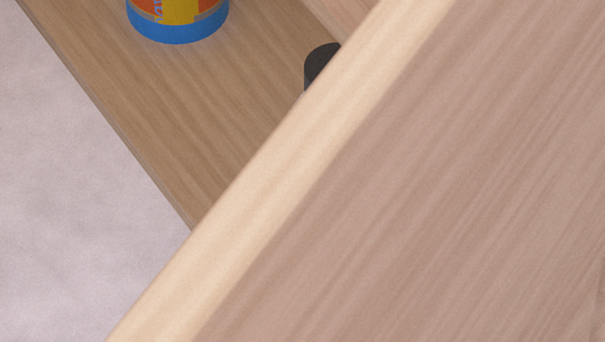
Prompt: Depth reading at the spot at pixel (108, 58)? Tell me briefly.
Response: It's 114.3 cm away.

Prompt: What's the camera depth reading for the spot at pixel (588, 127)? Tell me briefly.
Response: Its depth is about 61.4 cm.

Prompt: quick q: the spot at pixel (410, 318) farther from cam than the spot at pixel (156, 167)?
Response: no

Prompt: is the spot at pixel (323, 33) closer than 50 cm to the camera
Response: no

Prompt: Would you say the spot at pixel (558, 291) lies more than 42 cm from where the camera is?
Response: yes

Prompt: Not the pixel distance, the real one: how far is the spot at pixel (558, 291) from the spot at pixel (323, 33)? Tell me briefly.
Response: Around 50.0 cm.

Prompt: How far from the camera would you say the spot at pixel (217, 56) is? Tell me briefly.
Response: 114.3 cm from the camera.

